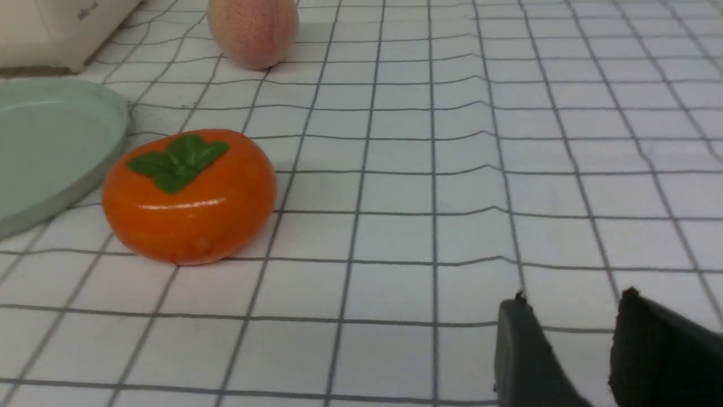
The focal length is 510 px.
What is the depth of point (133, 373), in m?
0.237
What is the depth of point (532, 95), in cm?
40.1
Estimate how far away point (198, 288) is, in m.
0.274
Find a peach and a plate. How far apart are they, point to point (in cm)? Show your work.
Peach: pixel (252, 24), depth ≈ 40.2 cm
Plate: pixel (64, 115), depth ≈ 40.4 cm
Gap in the image plane ≈ 16.4 cm
Depth gap = 40.4 − 40.2 = 0.2 cm
Total distance = √(gap in the image plane² + depth gap²) = √(16.4² + 0.2²) = 16.4 cm
